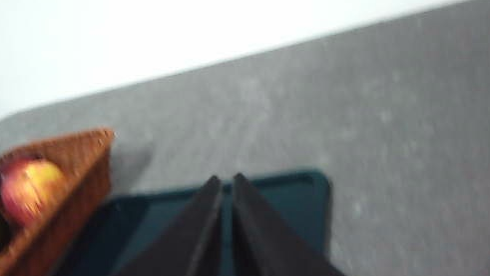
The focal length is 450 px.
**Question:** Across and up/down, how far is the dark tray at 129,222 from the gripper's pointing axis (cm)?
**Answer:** The gripper should go 10.1 centimetres left and 23.8 centimetres down.

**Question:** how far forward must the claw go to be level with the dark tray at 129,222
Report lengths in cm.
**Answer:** Roughly 28.5 centimetres.

